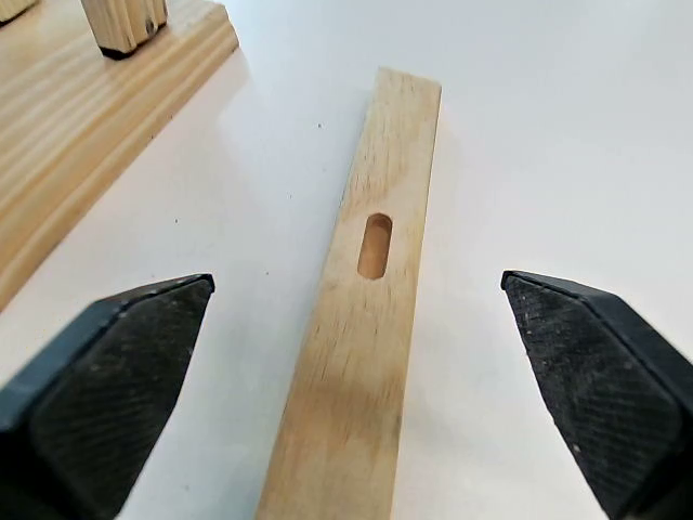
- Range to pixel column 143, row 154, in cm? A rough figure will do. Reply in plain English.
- The distance from the camera to pixel column 143, row 154 is 18 cm.
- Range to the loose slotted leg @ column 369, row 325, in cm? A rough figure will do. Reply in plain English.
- The distance from the camera to the loose slotted leg @ column 369, row 325 is 11 cm.
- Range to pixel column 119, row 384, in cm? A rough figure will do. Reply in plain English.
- The distance from the camera to pixel column 119, row 384 is 6 cm.
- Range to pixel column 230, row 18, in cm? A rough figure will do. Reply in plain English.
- The distance from the camera to pixel column 230, row 18 is 24 cm.
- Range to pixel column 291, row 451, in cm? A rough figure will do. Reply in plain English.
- The distance from the camera to pixel column 291, row 451 is 9 cm.
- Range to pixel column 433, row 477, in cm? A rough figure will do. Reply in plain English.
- The distance from the camera to pixel column 433, row 477 is 11 cm.
